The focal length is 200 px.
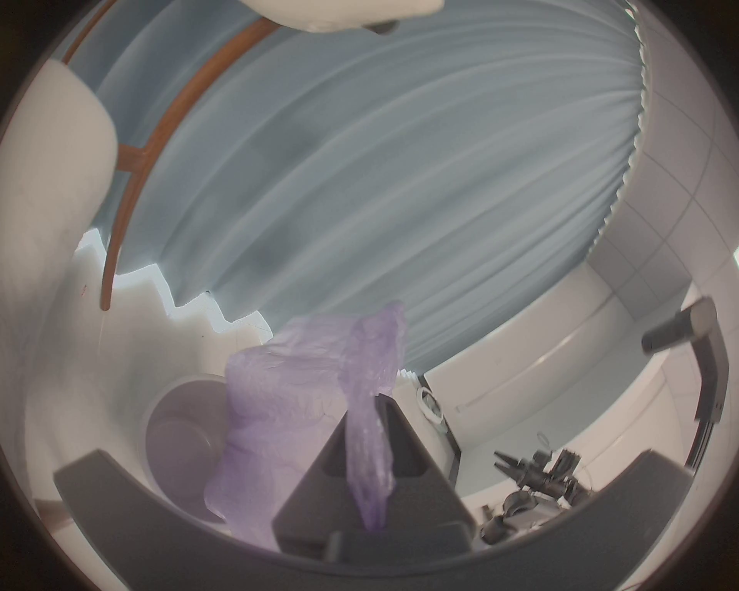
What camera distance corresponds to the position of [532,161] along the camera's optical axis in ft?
1.591

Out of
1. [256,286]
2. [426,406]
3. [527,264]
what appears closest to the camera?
[256,286]

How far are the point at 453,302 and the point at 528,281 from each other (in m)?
0.868

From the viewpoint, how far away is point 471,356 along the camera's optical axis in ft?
7.138

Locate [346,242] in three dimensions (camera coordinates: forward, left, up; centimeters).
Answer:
(62.3, 7.1, 17.3)

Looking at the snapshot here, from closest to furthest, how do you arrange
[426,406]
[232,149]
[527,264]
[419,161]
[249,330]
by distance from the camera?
[232,149] → [419,161] → [249,330] → [527,264] → [426,406]

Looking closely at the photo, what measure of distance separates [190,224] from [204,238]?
2.77 inches

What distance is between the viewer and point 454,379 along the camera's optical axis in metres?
2.169

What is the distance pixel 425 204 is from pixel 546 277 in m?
1.776

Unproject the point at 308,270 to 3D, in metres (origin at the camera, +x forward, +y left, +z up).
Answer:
(0.659, 0.205, 0.089)

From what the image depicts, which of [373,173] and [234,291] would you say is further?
[234,291]

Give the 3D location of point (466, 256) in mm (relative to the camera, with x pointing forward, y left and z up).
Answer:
(756, -399, 163)

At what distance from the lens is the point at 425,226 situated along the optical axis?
589mm

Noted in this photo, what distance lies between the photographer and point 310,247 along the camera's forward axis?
0.480 metres

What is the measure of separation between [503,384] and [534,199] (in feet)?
6.785

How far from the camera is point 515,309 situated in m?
1.830

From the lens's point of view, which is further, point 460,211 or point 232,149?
point 460,211

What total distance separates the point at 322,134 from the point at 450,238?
609 mm

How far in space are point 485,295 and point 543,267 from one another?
0.694 meters

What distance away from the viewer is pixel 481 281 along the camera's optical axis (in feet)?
3.365

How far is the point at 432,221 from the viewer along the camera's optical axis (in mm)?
582

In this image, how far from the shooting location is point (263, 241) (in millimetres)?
491

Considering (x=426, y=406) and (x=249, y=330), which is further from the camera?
(x=426, y=406)
